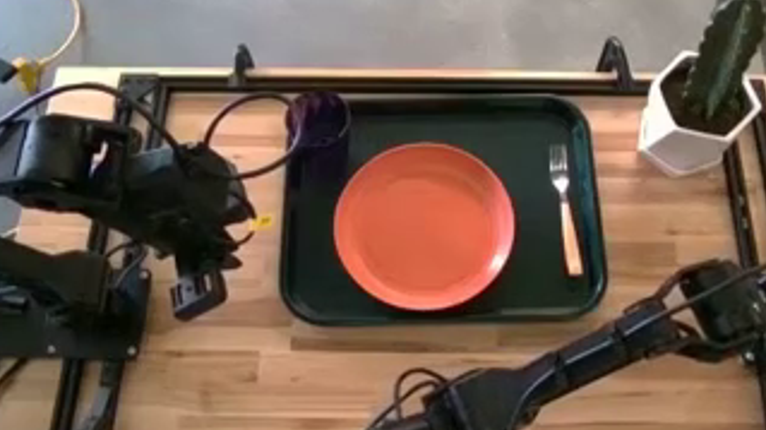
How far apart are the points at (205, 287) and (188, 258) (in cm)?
4.6
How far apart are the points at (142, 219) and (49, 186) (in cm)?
9.8
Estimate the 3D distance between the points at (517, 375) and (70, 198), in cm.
43.1
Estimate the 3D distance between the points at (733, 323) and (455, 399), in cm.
27.4
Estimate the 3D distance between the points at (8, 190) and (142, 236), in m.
0.13
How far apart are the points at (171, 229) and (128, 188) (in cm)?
8.7
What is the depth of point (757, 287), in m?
0.79
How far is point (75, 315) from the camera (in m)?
0.91
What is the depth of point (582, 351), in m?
0.72
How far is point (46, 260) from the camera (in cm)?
88.3
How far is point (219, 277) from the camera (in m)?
0.74
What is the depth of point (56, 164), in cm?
61.5
